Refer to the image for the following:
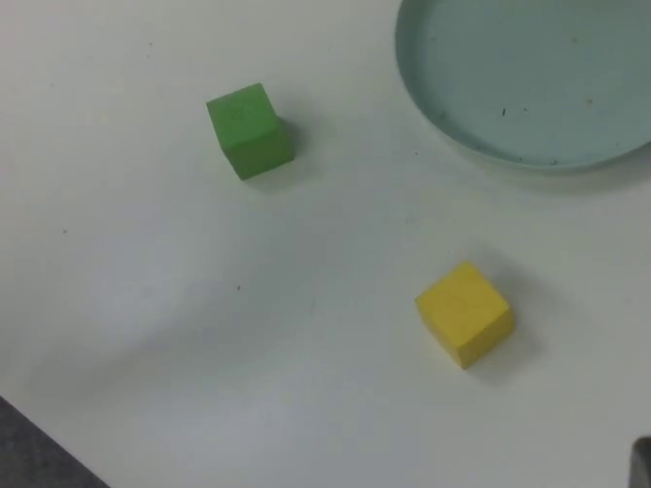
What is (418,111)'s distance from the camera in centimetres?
52.6

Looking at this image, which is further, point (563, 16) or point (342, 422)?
point (563, 16)

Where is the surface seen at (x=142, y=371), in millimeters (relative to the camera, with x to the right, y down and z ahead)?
(-99, 70, 493)

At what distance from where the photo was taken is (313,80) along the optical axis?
1.813 ft

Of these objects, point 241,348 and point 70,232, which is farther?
point 70,232

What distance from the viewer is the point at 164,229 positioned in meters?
0.529

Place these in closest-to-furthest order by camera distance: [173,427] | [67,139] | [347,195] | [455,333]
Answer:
[455,333] < [173,427] < [347,195] < [67,139]

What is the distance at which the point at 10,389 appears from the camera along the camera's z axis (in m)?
0.506

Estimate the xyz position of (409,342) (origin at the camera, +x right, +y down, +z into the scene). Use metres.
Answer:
(0.044, 0.052, 0.465)

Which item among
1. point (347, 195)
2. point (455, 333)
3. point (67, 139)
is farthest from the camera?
point (67, 139)

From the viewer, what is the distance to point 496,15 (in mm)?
537

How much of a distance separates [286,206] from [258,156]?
0.033 m

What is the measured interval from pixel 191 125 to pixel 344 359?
0.605ft

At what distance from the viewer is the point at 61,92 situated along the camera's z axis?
0.591m

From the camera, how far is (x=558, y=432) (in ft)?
1.402

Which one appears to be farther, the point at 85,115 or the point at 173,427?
the point at 85,115

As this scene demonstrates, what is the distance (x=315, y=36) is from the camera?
567 millimetres

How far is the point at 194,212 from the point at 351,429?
16.5 centimetres

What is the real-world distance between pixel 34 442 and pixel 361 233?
100.9 cm

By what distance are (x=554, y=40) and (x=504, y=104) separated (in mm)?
52

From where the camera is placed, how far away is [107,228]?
0.539 m

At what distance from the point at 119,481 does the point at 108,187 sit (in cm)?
17.9

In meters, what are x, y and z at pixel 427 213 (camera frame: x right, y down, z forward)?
(0.057, -0.017, 0.496)
